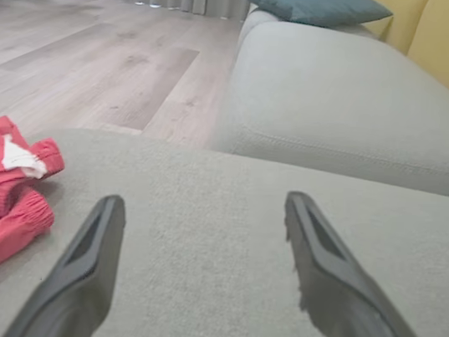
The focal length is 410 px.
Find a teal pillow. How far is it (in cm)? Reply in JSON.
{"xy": [319, 3], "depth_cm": 160.6}
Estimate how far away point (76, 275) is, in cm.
7.7
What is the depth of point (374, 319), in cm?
7.0
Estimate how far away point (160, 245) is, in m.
0.312
